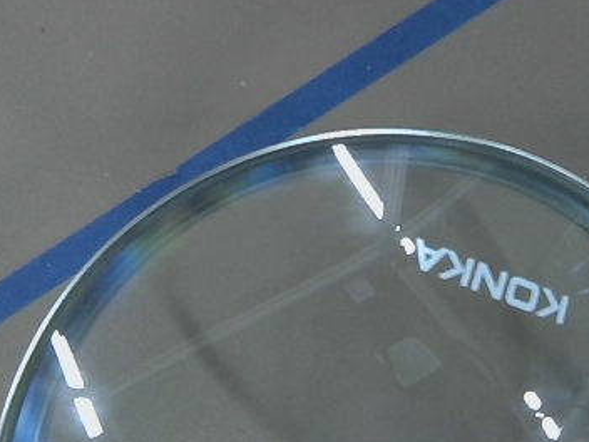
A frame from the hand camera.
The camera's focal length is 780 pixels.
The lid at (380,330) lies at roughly 0.225 m from the camera.
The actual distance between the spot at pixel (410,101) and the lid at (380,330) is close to 0.067 m.
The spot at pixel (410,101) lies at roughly 0.218 m from the camera.
